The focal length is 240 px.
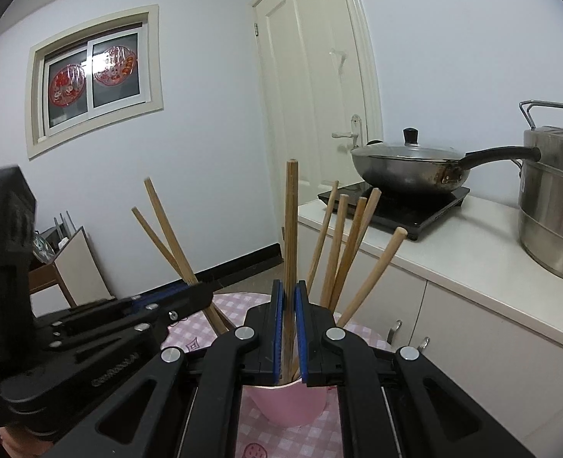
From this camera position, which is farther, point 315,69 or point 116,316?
point 315,69

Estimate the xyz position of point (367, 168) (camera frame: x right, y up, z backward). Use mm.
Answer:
(192, 136, -499)

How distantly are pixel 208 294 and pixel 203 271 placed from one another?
64.40 inches

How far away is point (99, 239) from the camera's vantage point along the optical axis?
123.4cm

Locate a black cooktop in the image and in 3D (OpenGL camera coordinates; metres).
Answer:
(400, 209), at (0.241, 0.040, -0.440)

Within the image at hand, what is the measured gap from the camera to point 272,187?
1752 millimetres

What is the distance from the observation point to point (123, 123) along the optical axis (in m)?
1.138

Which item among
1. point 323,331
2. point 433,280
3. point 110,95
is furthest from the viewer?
point 110,95

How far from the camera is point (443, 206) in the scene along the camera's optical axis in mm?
414

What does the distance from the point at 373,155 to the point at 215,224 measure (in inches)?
53.36

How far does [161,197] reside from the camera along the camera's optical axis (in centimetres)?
139.9

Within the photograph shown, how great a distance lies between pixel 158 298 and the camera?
4.98 inches

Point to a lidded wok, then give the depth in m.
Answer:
[408, 166], 0.407 m

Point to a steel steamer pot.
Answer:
(558,209)

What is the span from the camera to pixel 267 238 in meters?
1.878

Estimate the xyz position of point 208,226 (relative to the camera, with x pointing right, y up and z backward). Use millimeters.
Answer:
(-508, 15, -1618)

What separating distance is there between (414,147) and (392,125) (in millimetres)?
349

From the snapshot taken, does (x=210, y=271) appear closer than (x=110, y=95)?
No

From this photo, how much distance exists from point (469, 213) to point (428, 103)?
40.2 centimetres

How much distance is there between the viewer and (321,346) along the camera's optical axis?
0.076 m
